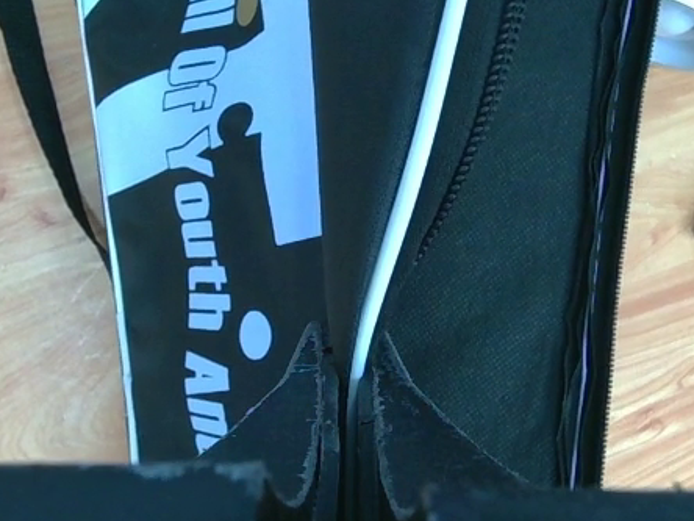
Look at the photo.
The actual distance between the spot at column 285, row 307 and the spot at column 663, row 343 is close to 27.3 cm.
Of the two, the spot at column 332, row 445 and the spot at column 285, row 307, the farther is the spot at column 285, row 307.
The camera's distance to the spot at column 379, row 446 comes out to 8.3 cm.
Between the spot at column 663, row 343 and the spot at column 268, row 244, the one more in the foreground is the spot at column 268, row 244.
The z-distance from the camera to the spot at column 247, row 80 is 18.2 cm.
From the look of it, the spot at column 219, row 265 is 18.8 cm from the camera.
